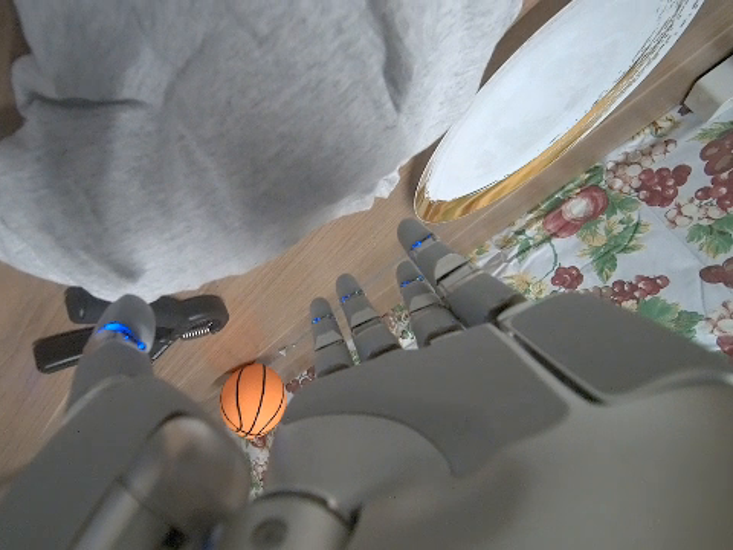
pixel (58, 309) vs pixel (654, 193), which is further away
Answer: pixel (654, 193)
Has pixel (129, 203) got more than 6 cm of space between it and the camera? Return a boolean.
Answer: True
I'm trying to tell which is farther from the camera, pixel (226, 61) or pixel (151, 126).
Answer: pixel (151, 126)
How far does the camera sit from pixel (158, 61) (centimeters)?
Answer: 11.6
